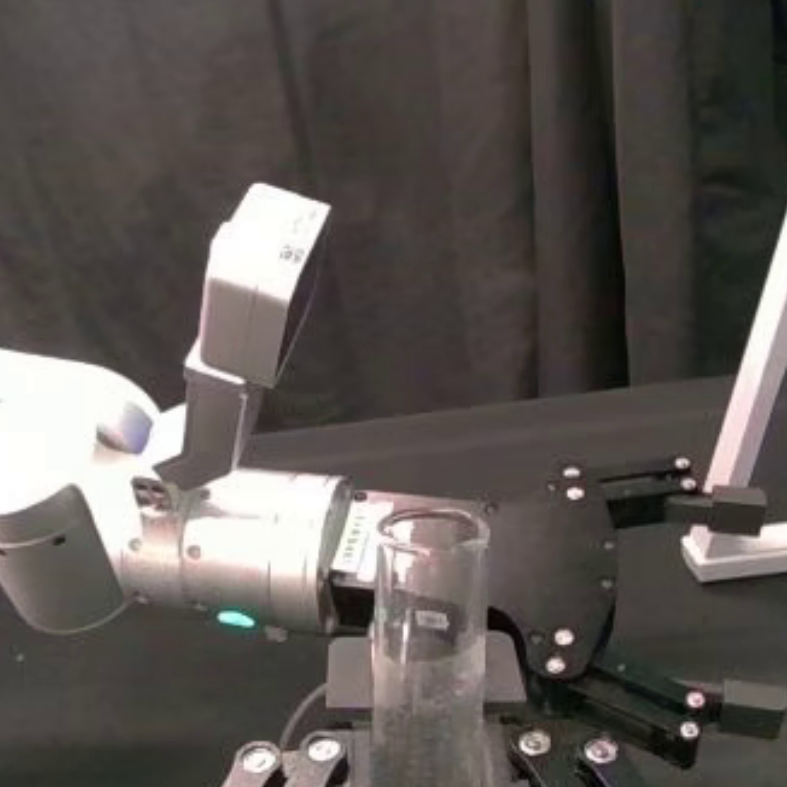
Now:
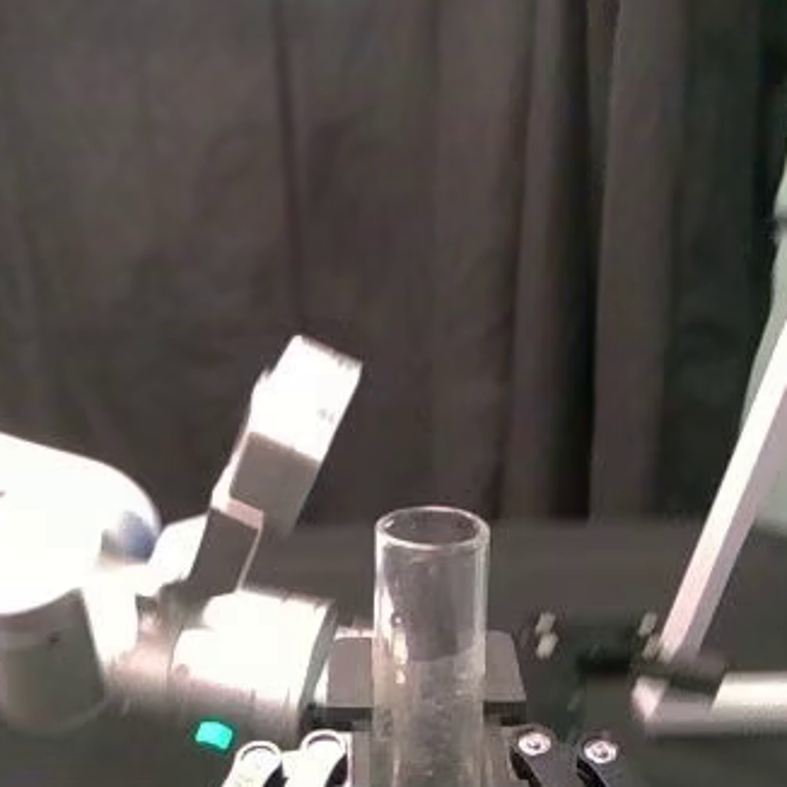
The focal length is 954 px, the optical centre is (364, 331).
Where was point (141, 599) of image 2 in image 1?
[138, 483]
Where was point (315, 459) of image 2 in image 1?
[281, 300]
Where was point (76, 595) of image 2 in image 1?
[73, 490]
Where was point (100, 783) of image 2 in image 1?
[144, 685]
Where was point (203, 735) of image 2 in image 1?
[225, 619]
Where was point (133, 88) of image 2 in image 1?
[117, 3]
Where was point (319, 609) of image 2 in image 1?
[329, 483]
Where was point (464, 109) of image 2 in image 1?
out of view
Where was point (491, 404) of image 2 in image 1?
[519, 286]
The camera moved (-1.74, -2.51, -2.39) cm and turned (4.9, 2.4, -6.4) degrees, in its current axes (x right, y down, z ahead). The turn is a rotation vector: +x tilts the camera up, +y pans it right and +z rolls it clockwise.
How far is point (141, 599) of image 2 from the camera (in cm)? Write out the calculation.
In image 1: (138, 483)
Lens distortion: small
With the camera's turn undone = (138, 483) rotated by (-4.9, -2.4, 6.4) degrees = (71, 541)
Parallax in x = 71 - 141 = -70 px
Pixels from centre = 71 - 364 = -293 px
Depth = (focal length · move right - pixels from centre · move ahead) / parallax = (954 · (-1.74) - (-293) · (-2.39)) / (-70) = (-1659.96 - 700.27) / (-70) = -2360.23 / (-70) = 33.7 cm
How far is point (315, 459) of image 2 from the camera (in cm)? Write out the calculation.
In image 1: (281, 300)
Lens distortion: small
With the camera's turn undone = (281, 300) rotated by (-4.9, -2.4, 6.4) degrees = (240, 370)
Parallax in y = 370 - 459 = -89 px
Pixels from centre = 370 - 331 = 39 px
Depth = (focal length · move down - pixels from centre · move ahead) / parallax = (954 · (-2.51) - 39 · (-2.39)) / (-89) = (-2394.54 - (-93.21)) / (-89) = -2301.33 / (-89) = 25.9 cm
